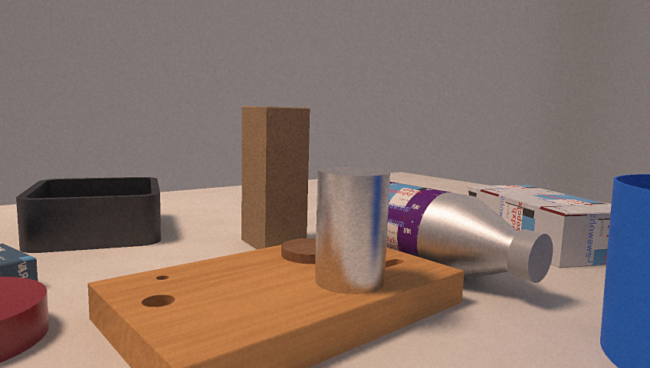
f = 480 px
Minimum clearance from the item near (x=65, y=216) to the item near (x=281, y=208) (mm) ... 68
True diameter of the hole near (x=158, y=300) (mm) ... 15
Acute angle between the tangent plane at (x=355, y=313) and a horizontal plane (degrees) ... 89
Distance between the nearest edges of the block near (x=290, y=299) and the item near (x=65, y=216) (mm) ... 119
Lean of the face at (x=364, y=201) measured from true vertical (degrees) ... 0
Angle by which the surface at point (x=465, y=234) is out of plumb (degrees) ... 22
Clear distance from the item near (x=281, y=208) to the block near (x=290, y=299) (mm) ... 34
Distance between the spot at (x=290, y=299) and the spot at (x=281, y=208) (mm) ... 146
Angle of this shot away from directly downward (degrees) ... 82
